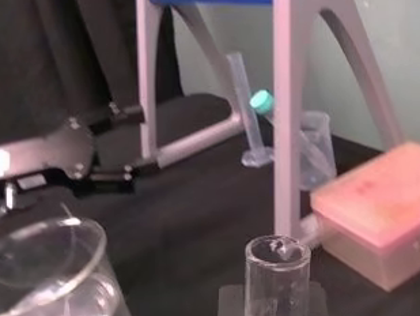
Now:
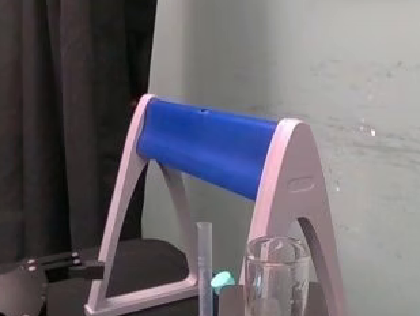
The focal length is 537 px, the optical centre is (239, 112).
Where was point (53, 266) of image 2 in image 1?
[95, 120]
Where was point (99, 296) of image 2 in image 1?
[151, 147]
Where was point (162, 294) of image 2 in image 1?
[210, 136]
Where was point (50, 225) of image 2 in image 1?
[95, 105]
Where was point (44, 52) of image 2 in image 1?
out of view
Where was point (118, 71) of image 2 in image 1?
out of view
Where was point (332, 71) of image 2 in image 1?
out of view
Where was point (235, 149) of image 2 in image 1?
out of view
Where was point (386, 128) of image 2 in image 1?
out of view
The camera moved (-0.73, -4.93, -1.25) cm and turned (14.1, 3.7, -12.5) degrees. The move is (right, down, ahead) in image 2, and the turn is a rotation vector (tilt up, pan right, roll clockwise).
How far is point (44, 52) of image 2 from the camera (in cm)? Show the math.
Match in image 1: out of view, so can't triangulate
Depth by eye ≈ 109.6 cm
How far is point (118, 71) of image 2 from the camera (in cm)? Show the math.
Match in image 1: out of view, so can't triangulate
Depth by eye ≈ 105.2 cm
